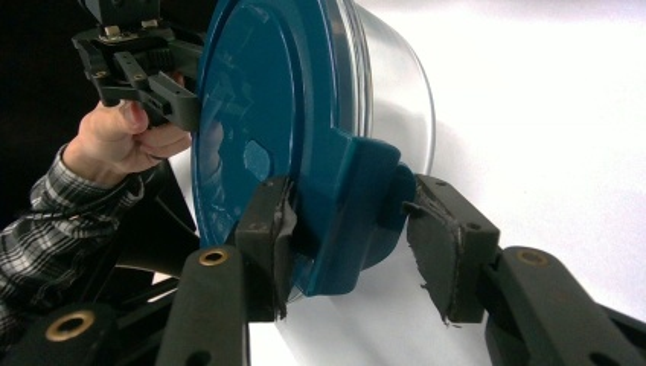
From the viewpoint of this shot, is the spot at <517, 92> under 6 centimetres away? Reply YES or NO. NO.
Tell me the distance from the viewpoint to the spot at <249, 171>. ~14.3 centimetres.
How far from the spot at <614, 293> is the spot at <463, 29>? ~15.0 centimetres.
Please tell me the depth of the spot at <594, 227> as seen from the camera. ~11.7 centimetres.
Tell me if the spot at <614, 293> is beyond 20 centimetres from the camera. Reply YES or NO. NO.
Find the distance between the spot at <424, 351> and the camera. ~14.0 centimetres.
